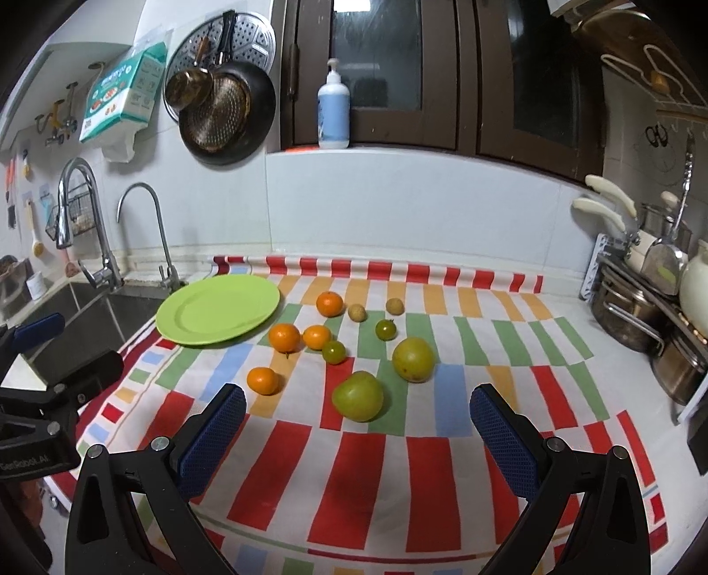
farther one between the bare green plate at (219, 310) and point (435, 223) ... point (435, 223)
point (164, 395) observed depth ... 0.26 m
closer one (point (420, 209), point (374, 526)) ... point (374, 526)
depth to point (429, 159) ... 0.42 m
